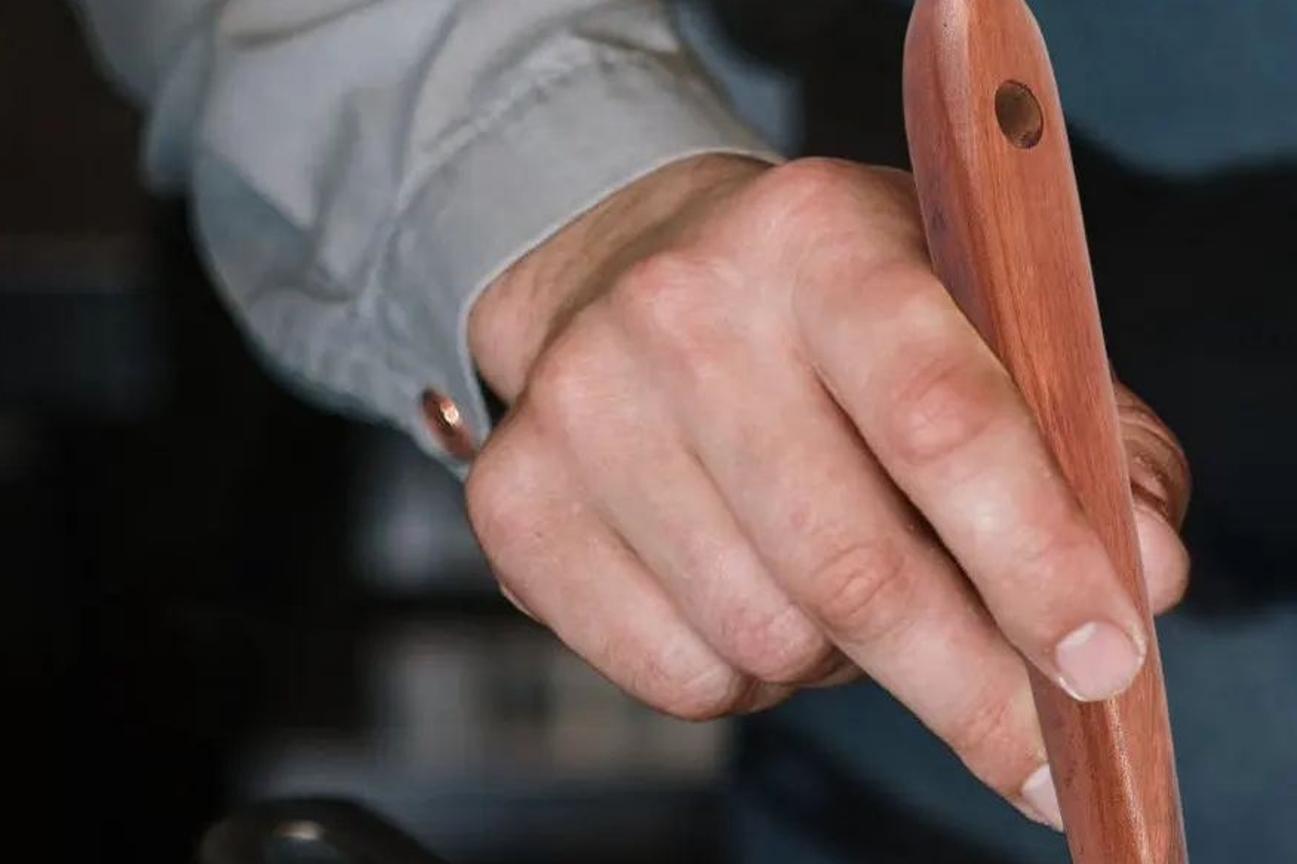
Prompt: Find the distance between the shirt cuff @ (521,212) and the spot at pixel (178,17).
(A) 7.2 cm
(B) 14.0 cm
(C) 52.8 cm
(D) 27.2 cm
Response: B

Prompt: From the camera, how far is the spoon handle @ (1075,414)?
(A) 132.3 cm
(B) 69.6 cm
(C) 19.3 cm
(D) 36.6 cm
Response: B

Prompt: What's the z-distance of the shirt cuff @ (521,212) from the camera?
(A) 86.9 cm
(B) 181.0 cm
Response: A

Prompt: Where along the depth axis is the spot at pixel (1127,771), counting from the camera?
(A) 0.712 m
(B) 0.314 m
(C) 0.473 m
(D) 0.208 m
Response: A

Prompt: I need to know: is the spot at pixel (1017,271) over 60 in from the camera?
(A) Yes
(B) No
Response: B

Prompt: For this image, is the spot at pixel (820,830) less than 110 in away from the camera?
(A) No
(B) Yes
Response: B

